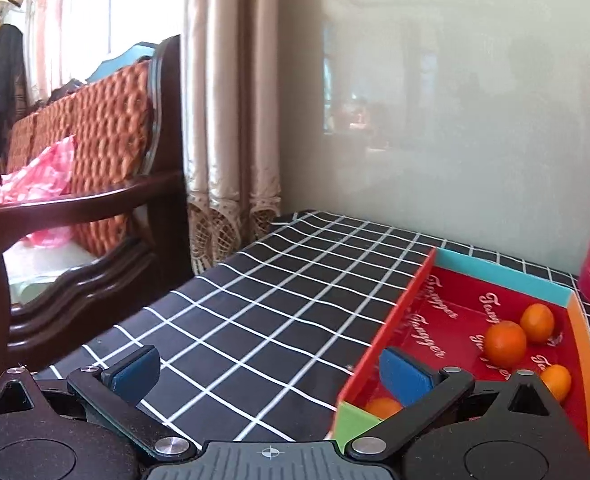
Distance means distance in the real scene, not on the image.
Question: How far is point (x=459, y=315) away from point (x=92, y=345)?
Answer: approximately 35.2 cm

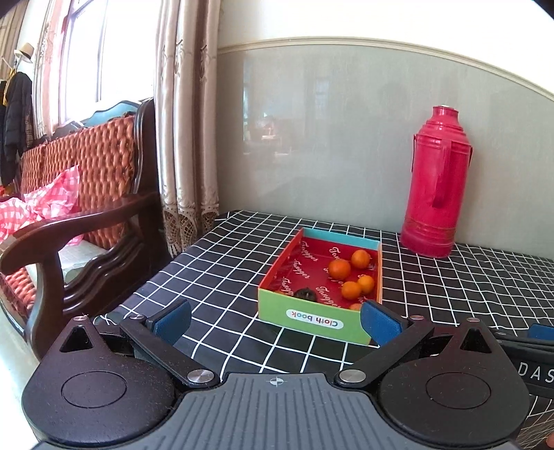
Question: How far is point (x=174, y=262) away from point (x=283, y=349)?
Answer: approximately 29.9 cm

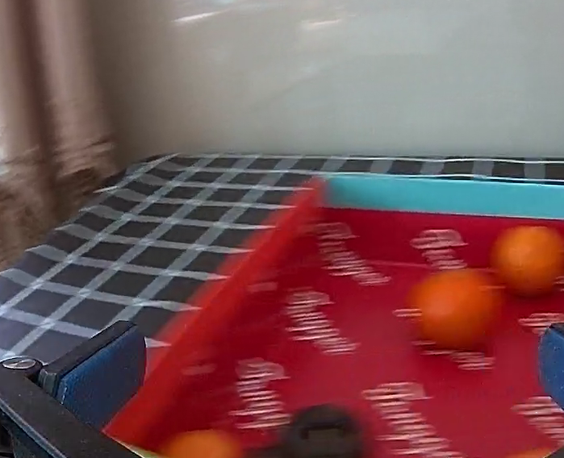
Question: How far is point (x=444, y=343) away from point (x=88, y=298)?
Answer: approximately 22.6 cm

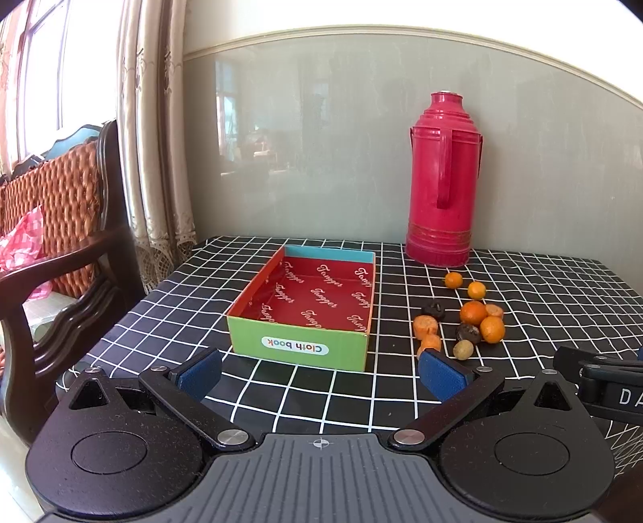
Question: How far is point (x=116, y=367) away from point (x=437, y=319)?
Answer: approximately 45.2 cm

